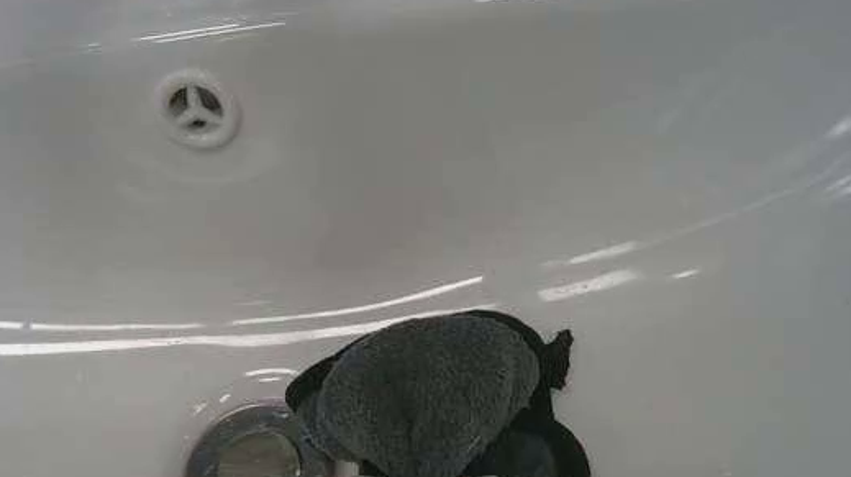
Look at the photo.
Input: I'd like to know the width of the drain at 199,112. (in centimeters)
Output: 2.8 centimetres
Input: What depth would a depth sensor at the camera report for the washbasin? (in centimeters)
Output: 23.4 centimetres
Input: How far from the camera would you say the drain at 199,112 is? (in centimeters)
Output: 21.3 centimetres
